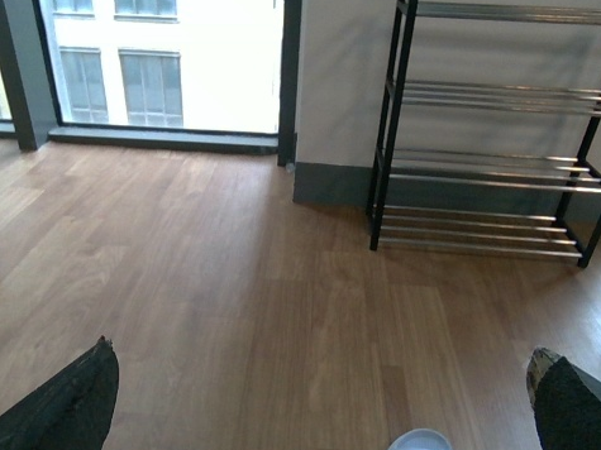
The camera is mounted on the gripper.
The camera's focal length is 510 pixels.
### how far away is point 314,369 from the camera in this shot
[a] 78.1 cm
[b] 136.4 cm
[a] 78.1 cm

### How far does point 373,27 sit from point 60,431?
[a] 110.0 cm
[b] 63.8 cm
[a] 110.0 cm

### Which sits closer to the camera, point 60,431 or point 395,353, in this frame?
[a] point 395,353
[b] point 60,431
[b] point 60,431

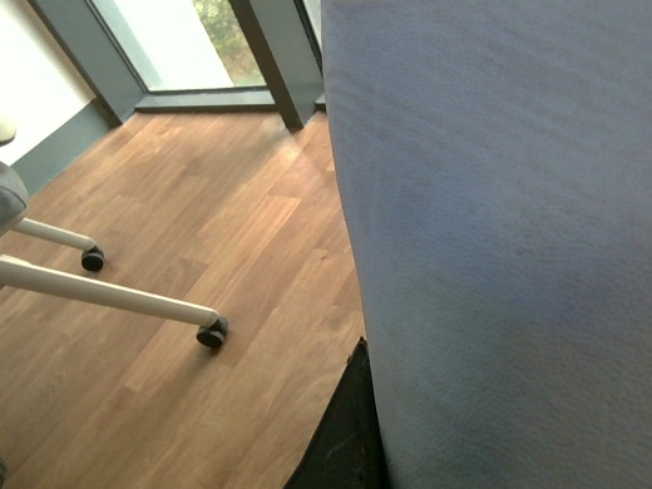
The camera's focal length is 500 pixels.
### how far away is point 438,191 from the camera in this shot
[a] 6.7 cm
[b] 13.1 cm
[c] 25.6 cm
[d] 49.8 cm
[a] 6.7 cm

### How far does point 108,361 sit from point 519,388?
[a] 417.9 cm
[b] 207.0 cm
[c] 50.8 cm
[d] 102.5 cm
[d] 102.5 cm

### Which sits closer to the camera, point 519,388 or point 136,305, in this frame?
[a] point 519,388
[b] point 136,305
[a] point 519,388

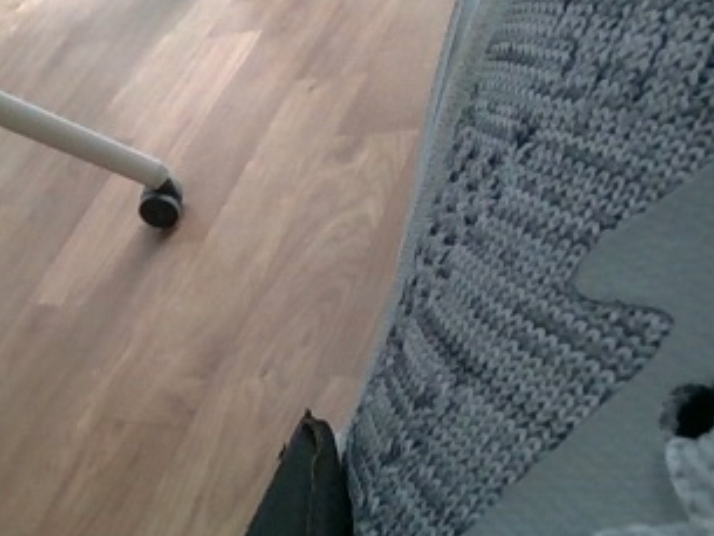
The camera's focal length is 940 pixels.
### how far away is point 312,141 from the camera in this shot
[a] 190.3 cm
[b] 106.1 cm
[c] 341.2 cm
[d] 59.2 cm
[b] 106.1 cm

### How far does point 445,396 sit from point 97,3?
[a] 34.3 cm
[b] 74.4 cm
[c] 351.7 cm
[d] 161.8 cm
[d] 161.8 cm

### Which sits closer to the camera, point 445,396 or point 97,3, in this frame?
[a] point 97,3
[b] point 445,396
[b] point 445,396

